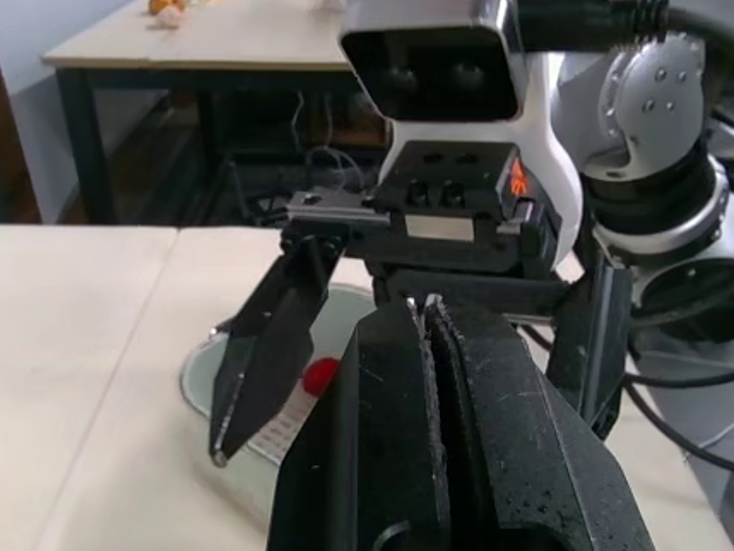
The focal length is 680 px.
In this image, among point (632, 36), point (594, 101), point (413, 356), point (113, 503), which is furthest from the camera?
point (113, 503)

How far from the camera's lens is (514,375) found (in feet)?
0.24

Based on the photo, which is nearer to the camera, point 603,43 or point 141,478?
point 603,43

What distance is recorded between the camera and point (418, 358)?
0.07 meters

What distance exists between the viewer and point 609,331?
6.10 inches

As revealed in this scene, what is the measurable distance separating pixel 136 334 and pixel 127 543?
19.5 cm

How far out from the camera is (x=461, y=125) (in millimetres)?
181

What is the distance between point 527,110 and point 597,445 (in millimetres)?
124

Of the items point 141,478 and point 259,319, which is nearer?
point 259,319

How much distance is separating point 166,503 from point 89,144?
93.1 centimetres

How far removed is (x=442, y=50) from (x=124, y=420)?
377 millimetres

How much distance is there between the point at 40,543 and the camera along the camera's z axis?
36.8cm

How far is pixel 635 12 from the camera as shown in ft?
0.46

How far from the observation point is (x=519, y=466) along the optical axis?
6.2 centimetres

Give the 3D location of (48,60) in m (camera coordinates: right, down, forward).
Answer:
(-0.538, -0.363, 1.124)

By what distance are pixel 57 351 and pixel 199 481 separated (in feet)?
0.59

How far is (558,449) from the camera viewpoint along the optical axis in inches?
2.55

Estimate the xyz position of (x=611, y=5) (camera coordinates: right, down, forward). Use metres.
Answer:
(0.052, -0.057, 0.142)

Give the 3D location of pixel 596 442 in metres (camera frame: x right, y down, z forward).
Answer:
(0.023, 0.017, 0.068)

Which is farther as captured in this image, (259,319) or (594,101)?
(594,101)

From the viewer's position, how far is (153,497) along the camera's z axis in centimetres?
39.6

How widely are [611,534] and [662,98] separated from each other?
0.771 ft

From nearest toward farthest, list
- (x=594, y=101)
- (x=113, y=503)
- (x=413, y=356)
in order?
(x=413, y=356) < (x=594, y=101) < (x=113, y=503)
